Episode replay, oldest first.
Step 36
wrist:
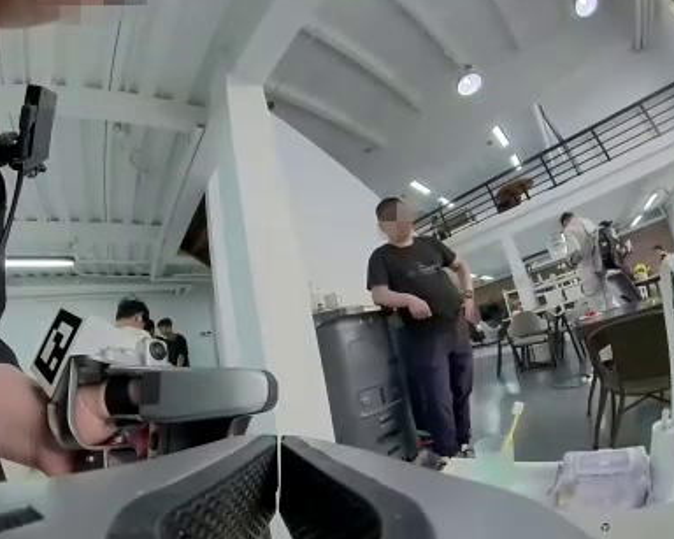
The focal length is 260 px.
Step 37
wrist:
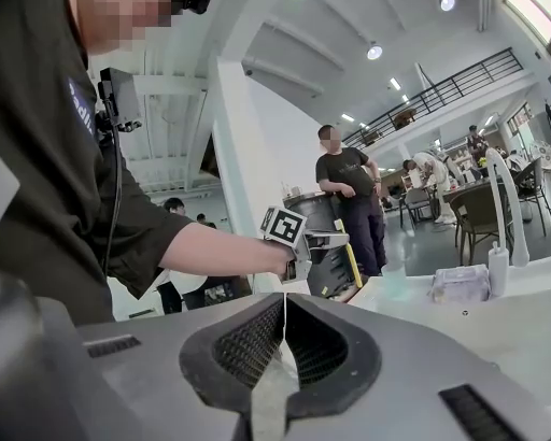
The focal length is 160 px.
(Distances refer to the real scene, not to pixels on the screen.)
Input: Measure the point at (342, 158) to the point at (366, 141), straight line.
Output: Approx. 5.79 meters
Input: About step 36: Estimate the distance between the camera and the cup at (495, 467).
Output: Approx. 0.40 meters
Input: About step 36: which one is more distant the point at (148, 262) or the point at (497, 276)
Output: The point at (497, 276)
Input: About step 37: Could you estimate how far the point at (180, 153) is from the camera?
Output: Approx. 2.63 meters
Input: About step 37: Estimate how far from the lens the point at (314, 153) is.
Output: Approx. 2.97 meters
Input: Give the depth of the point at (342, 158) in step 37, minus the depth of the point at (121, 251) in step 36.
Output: -1.51 meters
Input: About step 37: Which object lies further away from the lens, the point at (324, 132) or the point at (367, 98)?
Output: The point at (367, 98)
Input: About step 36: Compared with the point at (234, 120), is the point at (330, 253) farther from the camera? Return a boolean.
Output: True
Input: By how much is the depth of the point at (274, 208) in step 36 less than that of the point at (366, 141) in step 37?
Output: 4.46 meters
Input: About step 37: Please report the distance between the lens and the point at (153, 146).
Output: Approx. 2.16 meters
